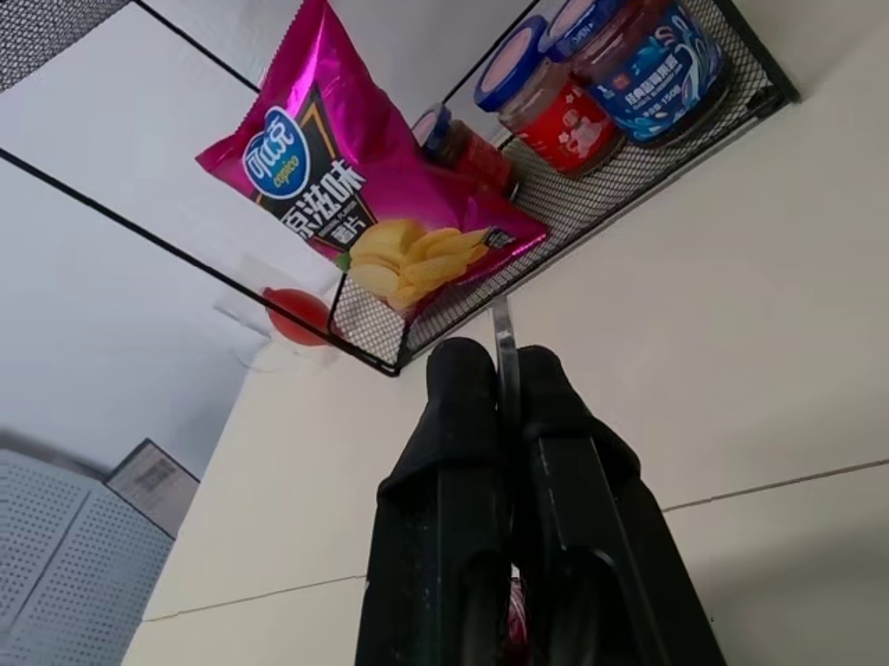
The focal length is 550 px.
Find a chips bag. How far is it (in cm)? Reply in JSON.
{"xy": [322, 151], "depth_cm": 30.7}
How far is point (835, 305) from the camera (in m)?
0.179
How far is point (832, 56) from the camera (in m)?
0.236
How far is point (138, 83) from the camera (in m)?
0.542
